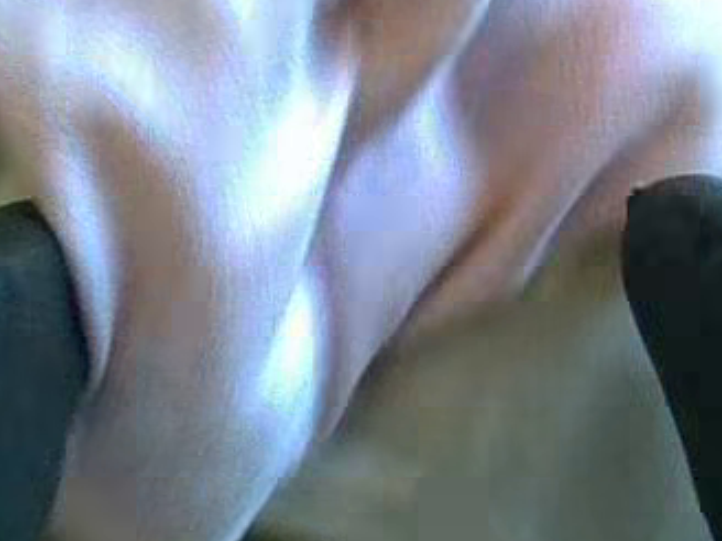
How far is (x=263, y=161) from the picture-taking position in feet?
0.275

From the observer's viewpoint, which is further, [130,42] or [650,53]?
[650,53]

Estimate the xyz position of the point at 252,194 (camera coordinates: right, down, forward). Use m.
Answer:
(-0.011, -0.007, 0.084)

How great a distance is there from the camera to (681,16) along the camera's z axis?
3.98 inches

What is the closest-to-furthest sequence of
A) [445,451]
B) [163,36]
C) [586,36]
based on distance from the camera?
[163,36]
[586,36]
[445,451]

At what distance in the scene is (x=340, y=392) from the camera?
10.3 cm

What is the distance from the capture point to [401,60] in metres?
0.088

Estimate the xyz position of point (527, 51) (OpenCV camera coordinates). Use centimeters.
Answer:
(1.9, -2.5, 10.0)

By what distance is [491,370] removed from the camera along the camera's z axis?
12.6 cm

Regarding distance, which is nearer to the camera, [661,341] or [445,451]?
[661,341]

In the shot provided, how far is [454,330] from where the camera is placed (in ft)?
0.405

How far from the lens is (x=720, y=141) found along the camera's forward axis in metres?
0.102

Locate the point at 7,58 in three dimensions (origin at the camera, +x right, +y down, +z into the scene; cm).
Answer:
(-3.3, -2.0, 8.2)

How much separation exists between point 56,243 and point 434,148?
0.134ft

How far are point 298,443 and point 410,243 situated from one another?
2.7 cm

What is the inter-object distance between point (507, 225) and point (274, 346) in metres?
0.032

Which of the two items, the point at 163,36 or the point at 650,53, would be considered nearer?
the point at 163,36

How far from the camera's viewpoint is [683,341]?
0.296ft

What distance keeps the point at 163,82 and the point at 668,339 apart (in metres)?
0.058

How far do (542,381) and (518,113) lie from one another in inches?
1.66

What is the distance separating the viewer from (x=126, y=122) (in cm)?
8.1

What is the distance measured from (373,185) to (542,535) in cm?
7.1

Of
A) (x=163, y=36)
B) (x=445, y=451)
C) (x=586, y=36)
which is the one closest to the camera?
(x=163, y=36)
